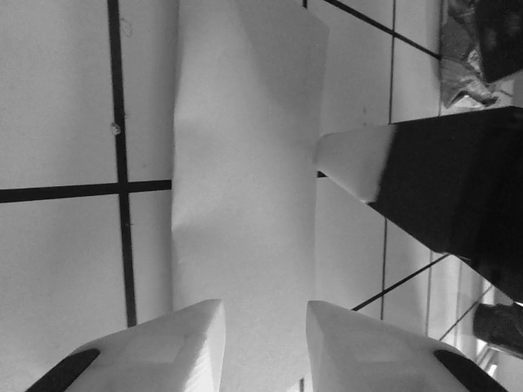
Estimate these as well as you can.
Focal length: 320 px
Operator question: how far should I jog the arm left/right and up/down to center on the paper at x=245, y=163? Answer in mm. left 9; up 18
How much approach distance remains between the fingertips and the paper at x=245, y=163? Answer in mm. 76
